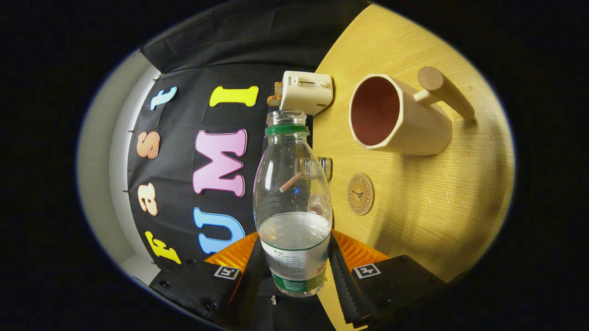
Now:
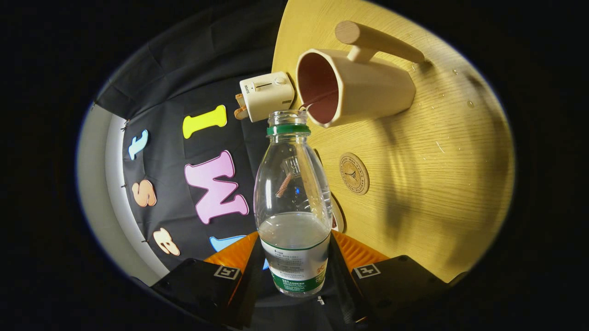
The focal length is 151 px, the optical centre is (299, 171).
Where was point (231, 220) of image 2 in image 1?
[223, 197]
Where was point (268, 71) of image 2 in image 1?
[312, 69]
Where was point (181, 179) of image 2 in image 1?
[190, 142]
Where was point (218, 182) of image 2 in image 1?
[224, 157]
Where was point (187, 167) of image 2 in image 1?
[201, 133]
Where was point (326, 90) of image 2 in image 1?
[375, 114]
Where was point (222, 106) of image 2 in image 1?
[256, 88]
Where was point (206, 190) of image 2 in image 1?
[210, 161]
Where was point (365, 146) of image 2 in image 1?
[382, 174]
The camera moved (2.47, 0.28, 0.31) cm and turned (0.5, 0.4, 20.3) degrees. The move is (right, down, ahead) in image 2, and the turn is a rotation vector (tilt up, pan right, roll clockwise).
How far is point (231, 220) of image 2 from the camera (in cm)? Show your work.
In image 1: (223, 197)
Lens distortion: too large to triangulate
Depth ≈ 62.7 cm
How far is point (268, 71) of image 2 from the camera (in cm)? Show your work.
In image 1: (312, 69)
Lens distortion: too large to triangulate
Depth ≈ 75.9 cm
